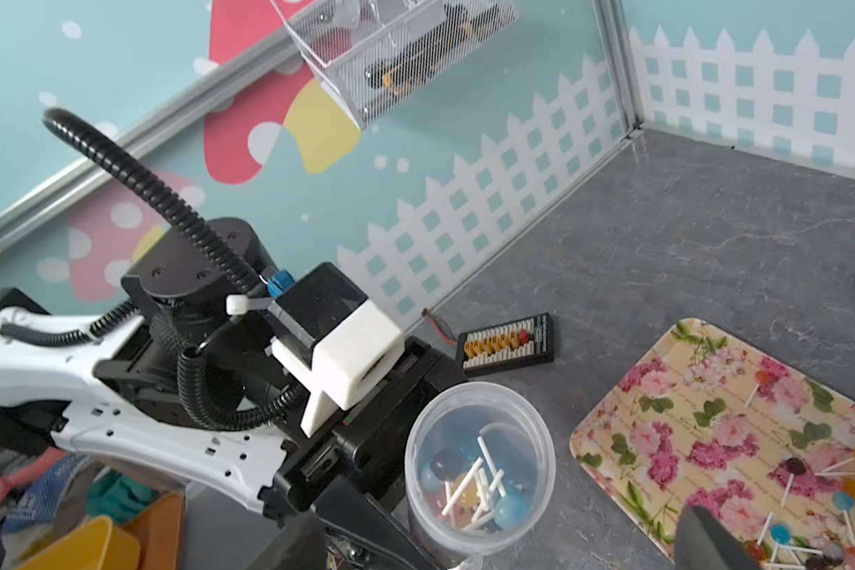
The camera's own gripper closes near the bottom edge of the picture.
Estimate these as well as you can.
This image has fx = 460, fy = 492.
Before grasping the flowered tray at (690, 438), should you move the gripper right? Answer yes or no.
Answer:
yes
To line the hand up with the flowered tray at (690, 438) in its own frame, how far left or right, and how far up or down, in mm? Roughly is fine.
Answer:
right: 198, then down: 252
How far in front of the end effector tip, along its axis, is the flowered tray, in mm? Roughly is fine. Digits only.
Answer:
297
